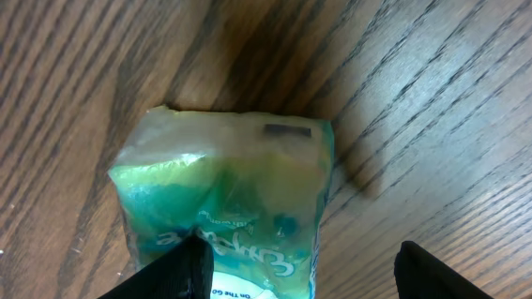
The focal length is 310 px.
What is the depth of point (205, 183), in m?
0.074
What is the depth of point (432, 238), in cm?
12.0
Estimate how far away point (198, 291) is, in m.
0.087
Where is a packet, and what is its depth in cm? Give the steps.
Pixel: (220, 174)
Endpoints: (121, 203), (319, 220)
Span in pixels = sqrt((319 - 121)^2 + (220 - 203)^2) = 199 px
Real span ≈ 5.0 cm
Distance from the camera = focal length * real span / span in pixels = 310 * 5.0 / 199 = 7.8 cm
